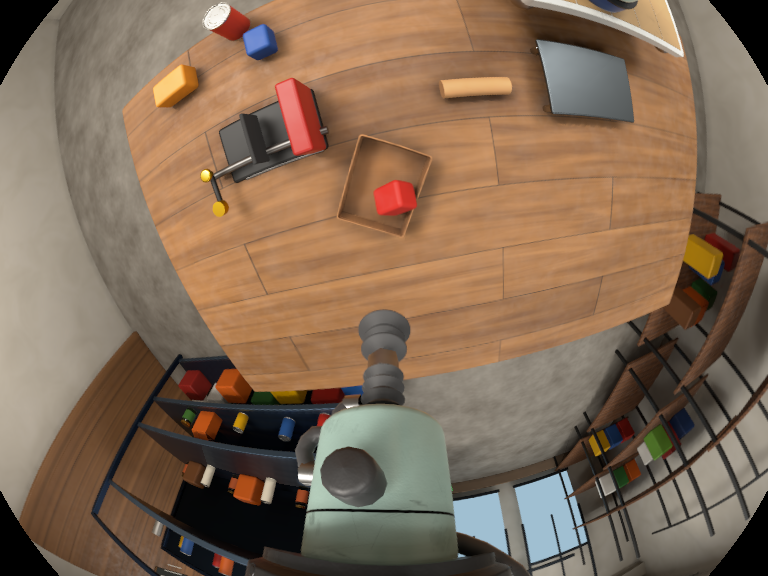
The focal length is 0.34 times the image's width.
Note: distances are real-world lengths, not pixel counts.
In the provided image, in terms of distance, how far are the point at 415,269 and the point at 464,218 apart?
153mm

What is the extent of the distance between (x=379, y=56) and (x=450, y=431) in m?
2.96

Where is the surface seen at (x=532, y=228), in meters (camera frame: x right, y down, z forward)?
(0.330, -0.132, 0.506)

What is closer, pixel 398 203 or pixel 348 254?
pixel 398 203

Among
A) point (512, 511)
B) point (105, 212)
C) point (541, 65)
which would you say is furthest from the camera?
point (512, 511)

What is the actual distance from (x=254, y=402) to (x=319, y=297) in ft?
5.58

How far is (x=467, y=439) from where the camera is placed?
2573 mm

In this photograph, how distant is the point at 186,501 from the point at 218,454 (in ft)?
3.75

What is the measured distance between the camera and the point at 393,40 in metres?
0.32

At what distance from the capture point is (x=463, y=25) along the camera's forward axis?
0.30 m

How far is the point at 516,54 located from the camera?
31.6cm

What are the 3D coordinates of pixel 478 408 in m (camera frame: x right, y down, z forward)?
(0.909, 1.159, 2.221)

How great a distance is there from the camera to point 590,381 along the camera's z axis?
2.11 metres

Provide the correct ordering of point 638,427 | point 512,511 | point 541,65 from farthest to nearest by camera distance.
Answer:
point 512,511 → point 638,427 → point 541,65

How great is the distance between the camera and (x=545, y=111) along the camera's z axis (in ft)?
1.21

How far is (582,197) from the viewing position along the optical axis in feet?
1.50

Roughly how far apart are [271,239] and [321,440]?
543 mm

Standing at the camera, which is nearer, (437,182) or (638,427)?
(437,182)

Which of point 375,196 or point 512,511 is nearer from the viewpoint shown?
point 375,196

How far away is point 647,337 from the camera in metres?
1.44

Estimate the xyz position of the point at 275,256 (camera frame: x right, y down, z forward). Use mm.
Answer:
(-245, -71, 554)

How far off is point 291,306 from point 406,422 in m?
0.61

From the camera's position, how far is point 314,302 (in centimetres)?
61.6
